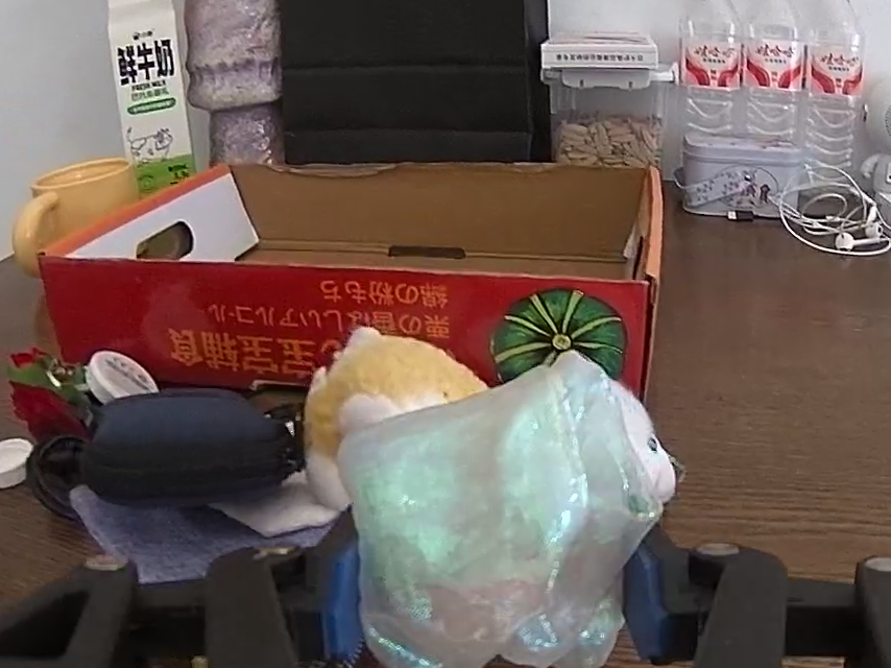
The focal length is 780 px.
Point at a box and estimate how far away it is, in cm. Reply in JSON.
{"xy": [237, 277], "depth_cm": 35.1}
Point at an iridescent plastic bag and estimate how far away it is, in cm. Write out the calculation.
Position in the image: (504, 507)
Edges: (494, 388), (536, 666)
Apparent size = √((536 - 494)² + (666 - 388)²) = 281 px
True size ≈ 4.6 cm
Distance = focal length × true size / apparent size = 780 × 4.6 / 281 = 12.8 cm
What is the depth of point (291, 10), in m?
0.707
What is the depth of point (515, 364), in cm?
34.4
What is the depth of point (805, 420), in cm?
35.2
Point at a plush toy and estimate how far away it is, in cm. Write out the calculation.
Position in the image: (382, 376)
Edges: (305, 459), (435, 346)
Apparent size = √((435 - 305)² + (459 - 346)²) = 172 px
True size ≈ 5.5 cm
Distance = focal length × true size / apparent size = 780 × 5.5 / 172 = 24.9 cm
